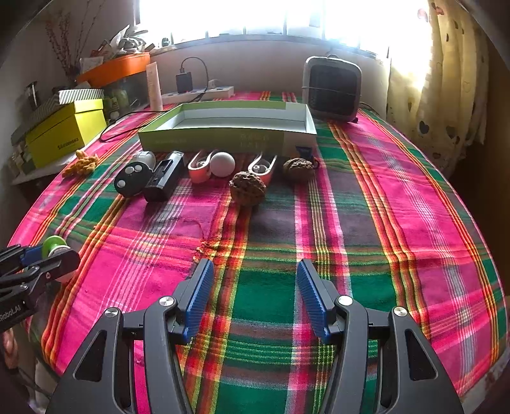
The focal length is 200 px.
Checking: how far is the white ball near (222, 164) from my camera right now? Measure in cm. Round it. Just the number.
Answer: 19
